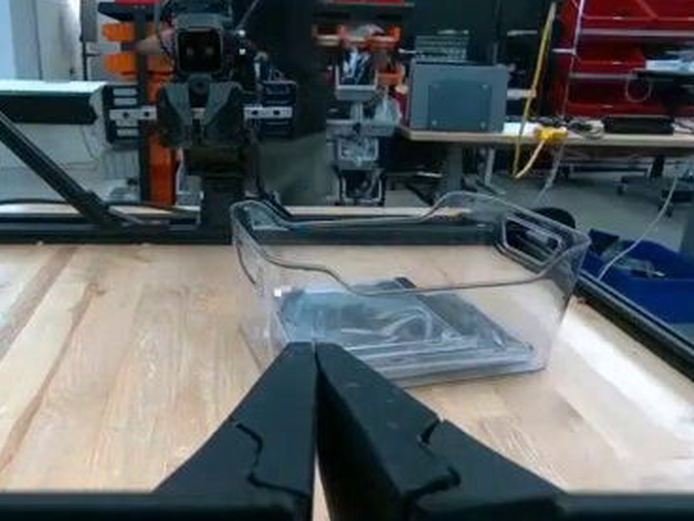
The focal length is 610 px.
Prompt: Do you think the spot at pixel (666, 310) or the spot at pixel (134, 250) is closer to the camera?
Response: The spot at pixel (134, 250).

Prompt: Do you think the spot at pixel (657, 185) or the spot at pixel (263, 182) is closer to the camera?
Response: The spot at pixel (263, 182).

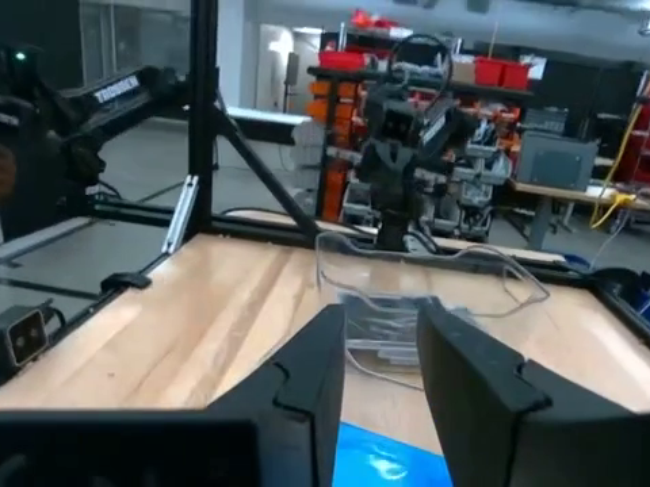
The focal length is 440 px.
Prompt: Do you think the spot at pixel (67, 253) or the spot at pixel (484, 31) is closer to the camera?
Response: The spot at pixel (67, 253).

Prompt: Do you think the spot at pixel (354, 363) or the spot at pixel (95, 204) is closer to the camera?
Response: The spot at pixel (354, 363).

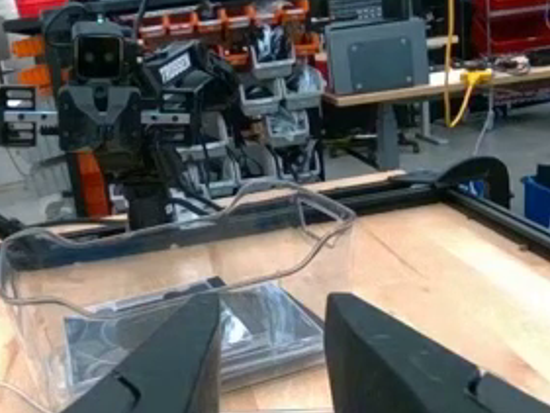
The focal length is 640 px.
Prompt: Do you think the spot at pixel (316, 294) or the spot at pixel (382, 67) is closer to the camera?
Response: The spot at pixel (316, 294).

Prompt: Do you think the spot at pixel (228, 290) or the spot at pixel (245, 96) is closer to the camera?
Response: The spot at pixel (228, 290).

